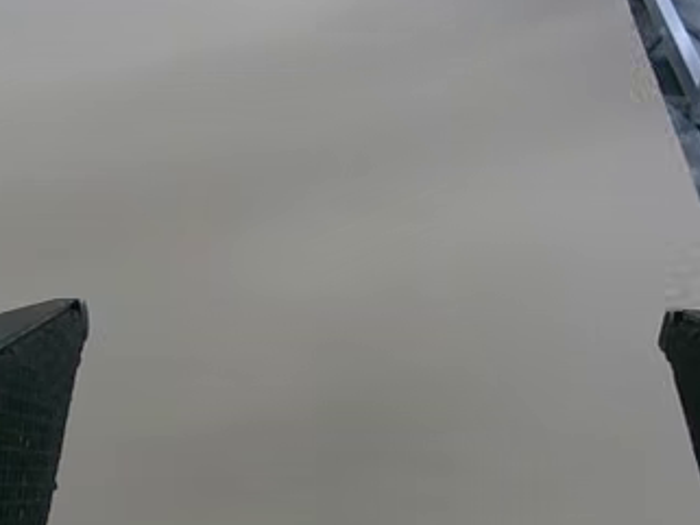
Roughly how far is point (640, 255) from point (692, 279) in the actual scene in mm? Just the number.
14
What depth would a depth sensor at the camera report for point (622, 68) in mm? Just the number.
310
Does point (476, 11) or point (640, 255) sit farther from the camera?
point (476, 11)
